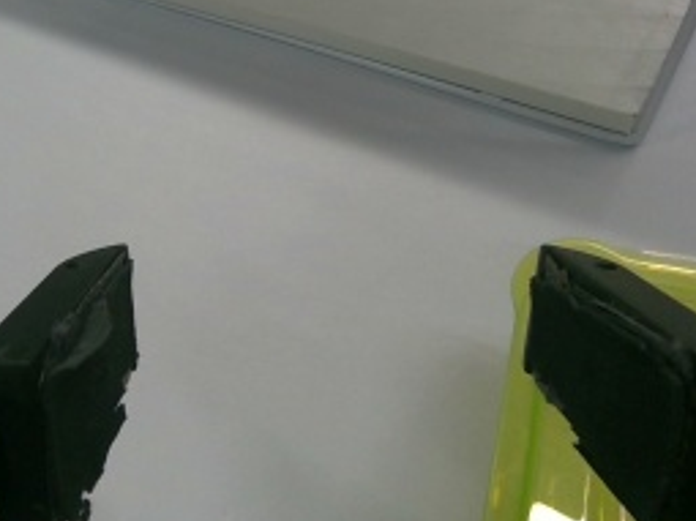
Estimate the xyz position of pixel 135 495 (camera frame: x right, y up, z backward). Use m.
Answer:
(-0.065, -0.072, -0.176)

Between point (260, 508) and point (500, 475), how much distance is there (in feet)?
0.23

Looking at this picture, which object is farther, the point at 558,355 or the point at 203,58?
the point at 203,58

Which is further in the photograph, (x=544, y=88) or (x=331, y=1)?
(x=331, y=1)

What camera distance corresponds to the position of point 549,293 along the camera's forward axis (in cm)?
9.4

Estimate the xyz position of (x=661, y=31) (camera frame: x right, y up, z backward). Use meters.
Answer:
(0.131, 0.097, -0.264)

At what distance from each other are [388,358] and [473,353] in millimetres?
27

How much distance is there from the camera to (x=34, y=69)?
304mm

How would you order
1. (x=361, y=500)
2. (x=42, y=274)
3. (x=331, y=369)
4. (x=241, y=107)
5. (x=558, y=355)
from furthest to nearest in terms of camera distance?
(x=241, y=107), (x=42, y=274), (x=331, y=369), (x=361, y=500), (x=558, y=355)

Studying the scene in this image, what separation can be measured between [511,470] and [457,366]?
35 millimetres

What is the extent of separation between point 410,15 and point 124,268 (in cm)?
23.5

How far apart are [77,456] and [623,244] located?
0.655 ft

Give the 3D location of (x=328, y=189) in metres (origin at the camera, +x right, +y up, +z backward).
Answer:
(-0.008, 0.029, -0.242)

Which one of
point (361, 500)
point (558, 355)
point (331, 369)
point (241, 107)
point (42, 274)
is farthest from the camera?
point (241, 107)

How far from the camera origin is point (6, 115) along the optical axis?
0.929ft

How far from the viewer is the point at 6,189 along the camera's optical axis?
25.4 centimetres

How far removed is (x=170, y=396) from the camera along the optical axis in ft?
0.64

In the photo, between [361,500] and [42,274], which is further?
[42,274]

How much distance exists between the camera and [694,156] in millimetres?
241

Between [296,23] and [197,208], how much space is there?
4.50 inches

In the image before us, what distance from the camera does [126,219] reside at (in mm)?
239

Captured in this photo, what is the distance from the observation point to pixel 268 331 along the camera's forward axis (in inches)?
8.12

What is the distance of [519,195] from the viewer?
235mm
